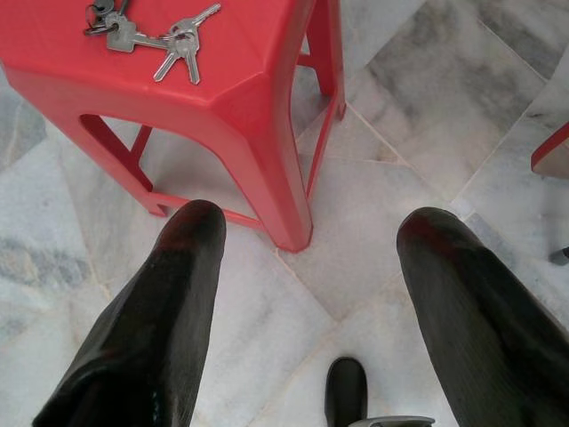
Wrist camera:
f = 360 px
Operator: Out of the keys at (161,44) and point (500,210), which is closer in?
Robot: keys at (161,44)
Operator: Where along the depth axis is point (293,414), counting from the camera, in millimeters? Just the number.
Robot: 608
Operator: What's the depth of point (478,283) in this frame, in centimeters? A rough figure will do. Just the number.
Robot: 7
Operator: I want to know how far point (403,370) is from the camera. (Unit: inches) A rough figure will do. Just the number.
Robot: 24
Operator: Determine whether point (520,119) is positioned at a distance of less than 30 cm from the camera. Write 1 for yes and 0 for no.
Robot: 0
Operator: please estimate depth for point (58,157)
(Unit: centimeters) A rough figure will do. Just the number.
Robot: 77
